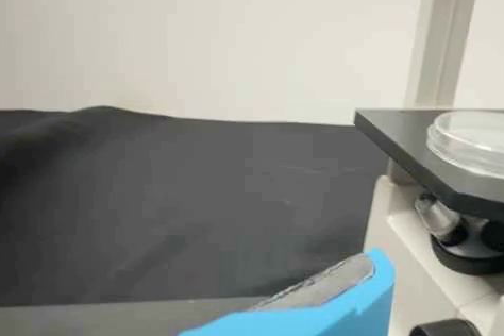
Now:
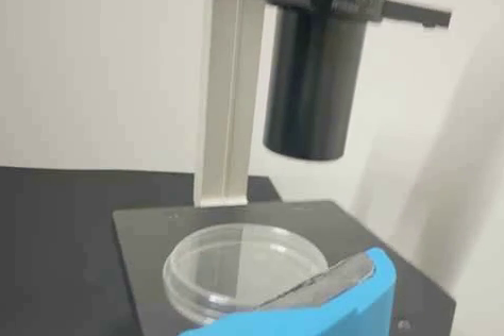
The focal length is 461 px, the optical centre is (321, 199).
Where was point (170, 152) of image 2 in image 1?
[330, 102]
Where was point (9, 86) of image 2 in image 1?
[201, 43]
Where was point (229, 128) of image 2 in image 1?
[447, 36]
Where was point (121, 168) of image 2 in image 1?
[287, 117]
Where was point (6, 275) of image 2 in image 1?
[222, 191]
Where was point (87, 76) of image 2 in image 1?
[264, 31]
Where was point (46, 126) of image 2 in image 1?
[229, 78]
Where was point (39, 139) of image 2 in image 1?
[223, 91]
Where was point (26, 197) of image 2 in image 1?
[218, 137]
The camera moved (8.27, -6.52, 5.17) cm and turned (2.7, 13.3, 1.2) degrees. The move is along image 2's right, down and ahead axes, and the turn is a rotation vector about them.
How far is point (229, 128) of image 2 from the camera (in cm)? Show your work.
Same point in image 1: (447, 36)
Lens distortion: small
Corrected for the turn = (447, 36) rotated by (-2.7, -13.3, -1.2) degrees = (333, 64)
Shift in x = 333 - 229 = 104 px
Pixels from centre = 333 - 321 = 12 px
Depth = (focal length × move right - pixels from centre × move ahead) / shift = (461 × 8.27 - 12 × 5.17) / 104 = (3812.47 - 62.04) / 104 = 3750.43 / 104 = 36.1 cm
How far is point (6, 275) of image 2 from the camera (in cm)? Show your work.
Same point in image 1: (222, 191)
Lens distortion: too large to triangulate
Estimated depth ≈ 54.1 cm
